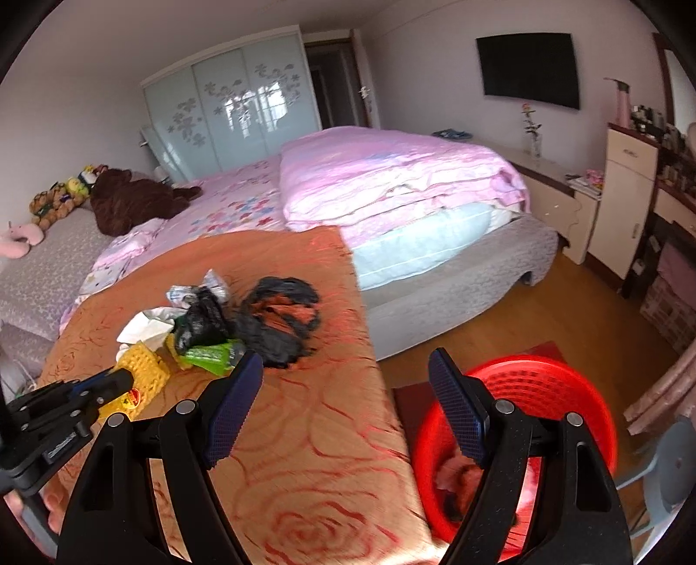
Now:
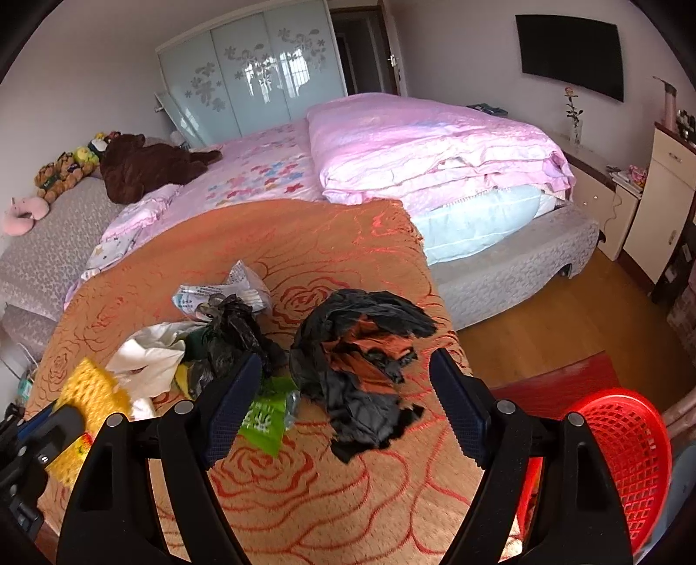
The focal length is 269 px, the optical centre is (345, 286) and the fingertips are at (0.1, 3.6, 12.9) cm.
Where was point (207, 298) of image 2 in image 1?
[189, 291]
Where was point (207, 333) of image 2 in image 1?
[188, 312]
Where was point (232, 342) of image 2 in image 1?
[203, 313]
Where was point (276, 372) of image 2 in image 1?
[230, 336]
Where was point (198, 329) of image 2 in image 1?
[182, 313]
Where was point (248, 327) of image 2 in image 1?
[213, 305]
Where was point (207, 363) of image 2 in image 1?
[187, 326]
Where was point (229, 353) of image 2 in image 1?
[201, 319]
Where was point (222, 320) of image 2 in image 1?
[198, 302]
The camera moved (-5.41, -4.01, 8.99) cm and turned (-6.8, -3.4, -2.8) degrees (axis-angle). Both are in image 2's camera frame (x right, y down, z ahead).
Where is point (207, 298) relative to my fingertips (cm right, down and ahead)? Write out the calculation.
In image 1: (189, 291)
Lens distortion: large, but it mostly cancels out here
Without the rotation = (189, 291) rotated by (6.8, 3.4, 2.8) degrees = (209, 252)
Shift in y = 252 − 298 = -46 px
Pixels from centre = 252 − 286 = -34 px
Depth = (focal length × move down − pixels from centre × move ahead) / shift = (269 × (-4.01) − (-34) × 8.99) / (-46) = (-1078.69 − (-305.66)) / (-46) = -773.03 / (-46) = 16.8 cm
Right of the camera ≈ -9.5 cm
Down from the camera ≈ 0.9 cm
Offset = (right, down, depth) − fingertips = (-9.5, 0.9, 16.8) − (0.1, 3.6, 12.9) = (-9.6, -2.7, 3.9) cm
Would closing now pinch that exact spot? no
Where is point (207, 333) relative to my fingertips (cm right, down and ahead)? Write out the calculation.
In image 1: (188, 312)
Lens distortion: large, but it mostly cancels out here
Without the rotation = (188, 312) rotated by (6.8, 3.4, 2.8) degrees = (209, 273)
Shift in y = 273 − 333 = -60 px
Pixels from centre = 273 − 286 = -13 px
Depth = (focal length × move down − pixels from centre × move ahead) / shift = (269 × (-4.01) − (-13) × 8.99) / (-60) = (-1078.69 − (-116.87)) / (-60) = -961.82 / (-60) = 16.0 cm
Right of the camera ≈ -9.2 cm
Down from the camera ≈ 3.2 cm
Offset = (right, down, depth) − fingertips = (-9.2, 3.2, 16.0) − (0.1, 3.6, 12.9) = (-9.3, -0.4, 3.1) cm
Would closing now pinch that exact spot? no
